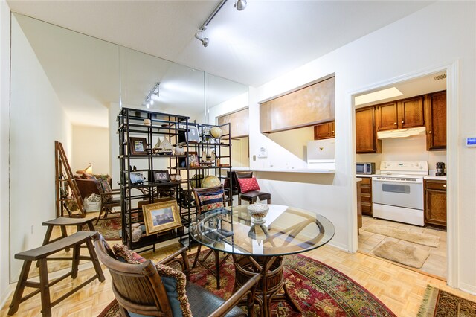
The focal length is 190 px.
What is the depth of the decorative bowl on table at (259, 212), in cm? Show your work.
Opposite edges: (247, 208), (269, 208)
Physical span: about 21.4 cm
Span in the image = 269 - 247 = 22 px
Depth = focal length * physical span / span in the image = 190 * 21.4 / 22 = 184.8 cm
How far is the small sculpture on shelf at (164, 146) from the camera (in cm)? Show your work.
Opposite edges: (153, 147), (172, 147)
Physical span: about 27.3 cm
Span in the image = 172 - 153 = 19 px
Depth = focal length * physical span / span in the image = 190 * 27.3 / 19 = 273.0 cm
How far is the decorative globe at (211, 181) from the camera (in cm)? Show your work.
Opposite edges: (200, 183), (220, 181)
Physical span: about 31.6 cm
Span in the image = sqrt((220 - 200)^2 + (183 - 181)^2) = 20 px
Depth = focal length * physical span / span in the image = 190 * 31.6 / 20 = 300.2 cm
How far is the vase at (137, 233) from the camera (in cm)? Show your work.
Opposite edges: (136, 223), (136, 241)
Physical span: about 23.5 cm
Span in the image = 241 - 223 = 18 px
Depth = focal length * physical span / span in the image = 190 * 23.5 / 18 = 248.1 cm
